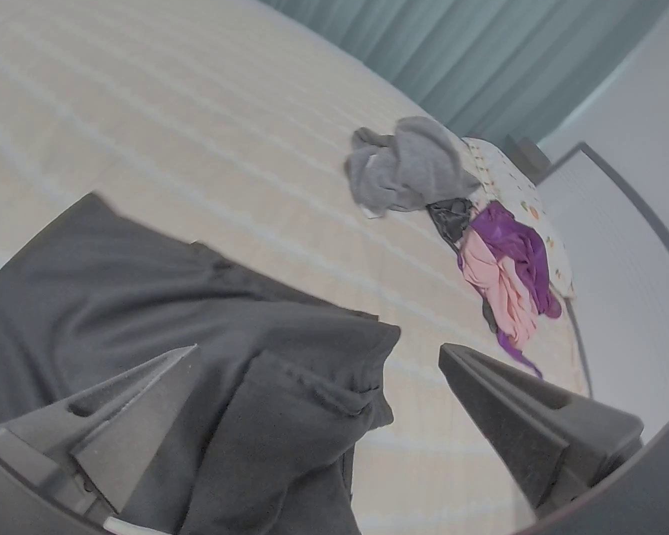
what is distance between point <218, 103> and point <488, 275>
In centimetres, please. They're about 51 centimetres apart.
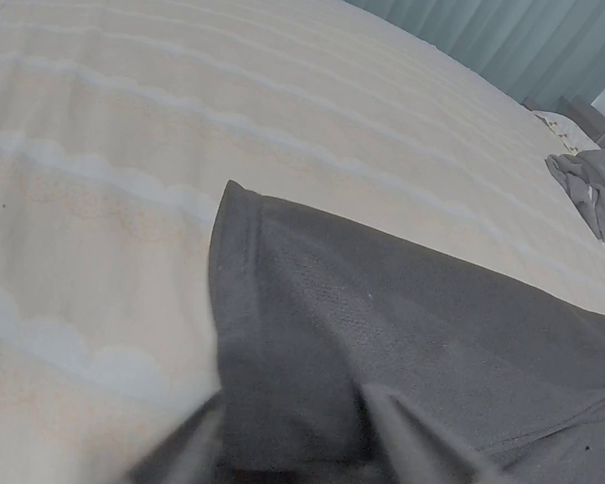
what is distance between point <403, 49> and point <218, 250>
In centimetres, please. They're about 69 centimetres apart.
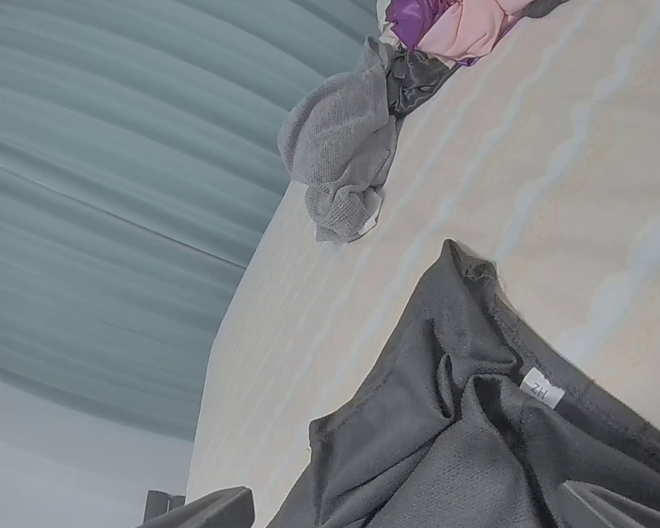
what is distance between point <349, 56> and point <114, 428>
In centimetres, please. They're about 280 centimetres apart.
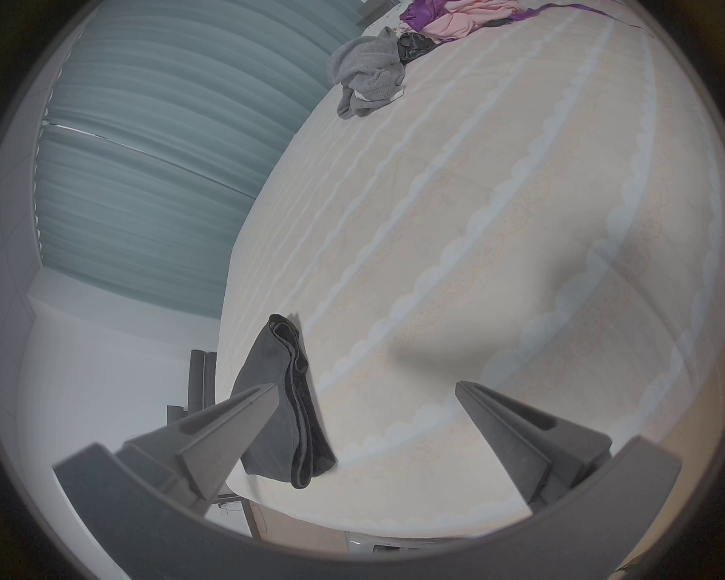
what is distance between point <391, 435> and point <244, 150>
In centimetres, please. They're about 170 centimetres apart.
